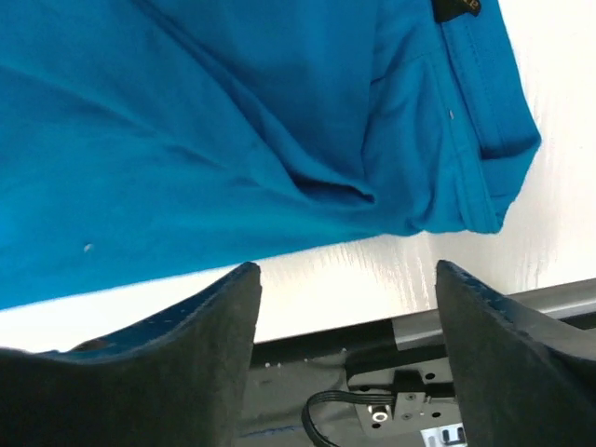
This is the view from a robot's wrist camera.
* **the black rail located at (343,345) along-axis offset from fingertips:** 1.4 centimeters.
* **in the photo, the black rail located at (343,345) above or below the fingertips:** Below.
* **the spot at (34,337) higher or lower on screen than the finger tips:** Lower.
